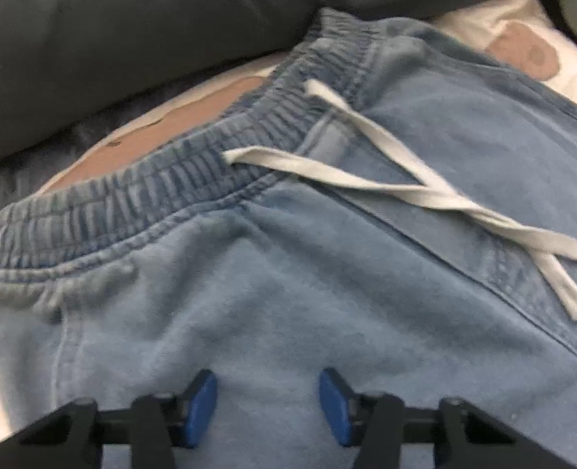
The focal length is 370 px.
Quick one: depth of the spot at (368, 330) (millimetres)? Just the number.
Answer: 152
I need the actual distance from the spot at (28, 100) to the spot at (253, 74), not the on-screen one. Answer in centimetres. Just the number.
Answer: 17
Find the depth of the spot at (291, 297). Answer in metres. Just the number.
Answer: 0.16
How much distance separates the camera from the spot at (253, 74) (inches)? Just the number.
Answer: 10
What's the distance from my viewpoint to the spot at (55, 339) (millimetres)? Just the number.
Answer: 139
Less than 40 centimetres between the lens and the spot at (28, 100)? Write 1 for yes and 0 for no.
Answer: 1
